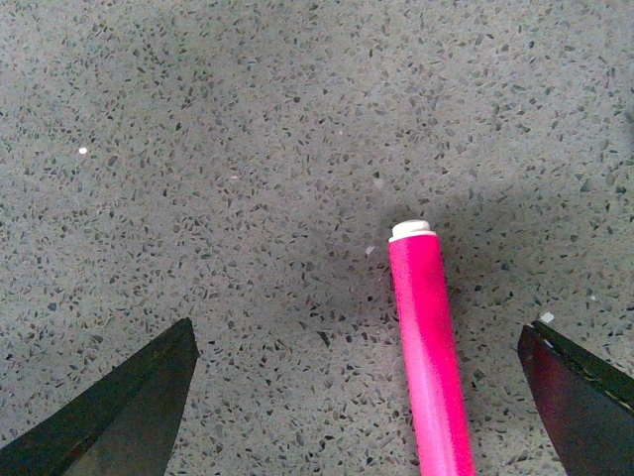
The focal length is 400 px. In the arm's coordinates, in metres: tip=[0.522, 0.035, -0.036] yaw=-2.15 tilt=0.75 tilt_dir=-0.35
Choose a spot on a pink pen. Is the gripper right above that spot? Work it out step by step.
Pink pen: at (439, 412)
Spot straight below the gripper: (359, 330)
Offset right in the image ≈ 0.023 m
Offset up in the image ≈ -0.023 m
Image right, in the arm's axes = (cos(yaw), sin(yaw)) = (cos(-2.15), sin(-2.15)) = (-0.547, -0.837)
Image up, in the arm's axes = (-sin(yaw), cos(yaw)) = (0.837, -0.547)
Move = offset right × image right + offset up × image up = 0.023 × (-0.547, -0.837) + (-0.023) × (0.837, -0.547) = (-0.032, -0.007) m
New position = tip + move = (0.522, 0.035) + (-0.032, -0.007) = (0.490, 0.028) m
Distance to move = √((-0.032)² + (-0.007)²) = 0.033 m
Lined up (within 0.02 m)? 0.033 ≥ 0.02, so no
